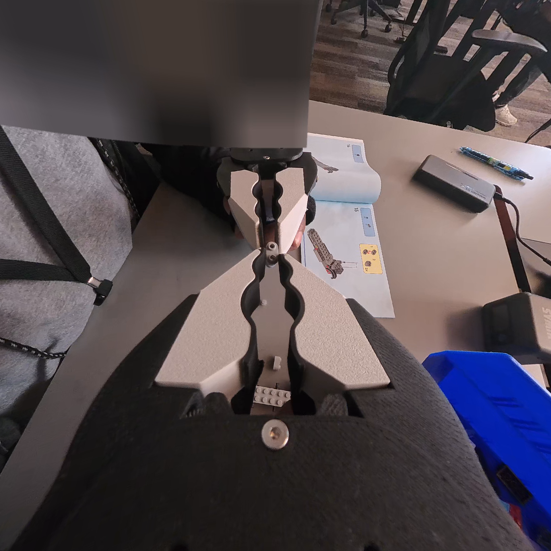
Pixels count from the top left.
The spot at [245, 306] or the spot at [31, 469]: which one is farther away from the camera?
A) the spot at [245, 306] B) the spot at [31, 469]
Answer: B
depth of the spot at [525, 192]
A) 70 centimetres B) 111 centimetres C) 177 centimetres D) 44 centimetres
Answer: D
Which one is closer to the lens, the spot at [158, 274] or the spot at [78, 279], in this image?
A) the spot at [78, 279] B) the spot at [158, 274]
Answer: A
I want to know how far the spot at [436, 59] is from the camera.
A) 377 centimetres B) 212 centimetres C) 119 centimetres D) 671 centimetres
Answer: C
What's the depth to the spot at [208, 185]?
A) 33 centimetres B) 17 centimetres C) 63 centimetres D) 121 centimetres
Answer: A
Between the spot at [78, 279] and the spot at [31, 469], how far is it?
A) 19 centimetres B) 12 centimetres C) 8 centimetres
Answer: A
